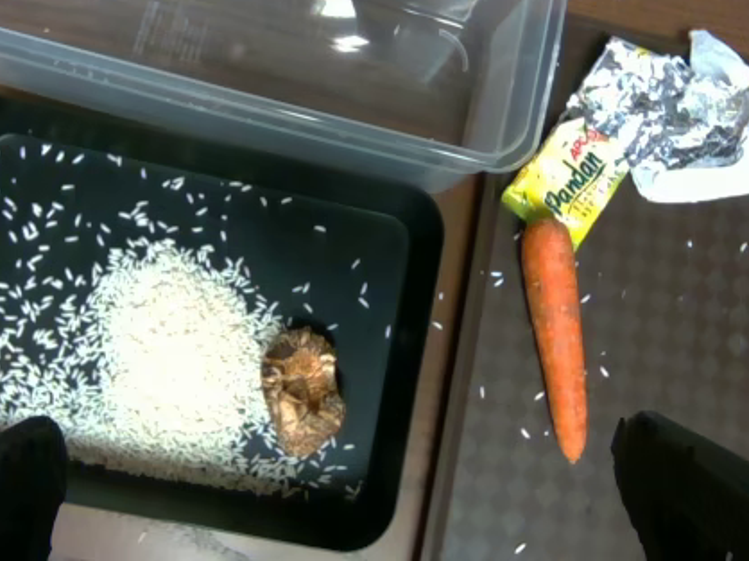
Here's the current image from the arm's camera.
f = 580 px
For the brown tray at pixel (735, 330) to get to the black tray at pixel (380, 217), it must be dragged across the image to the left.
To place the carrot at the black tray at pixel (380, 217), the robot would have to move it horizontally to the left in the image.
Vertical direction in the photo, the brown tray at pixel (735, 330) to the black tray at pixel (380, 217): up.
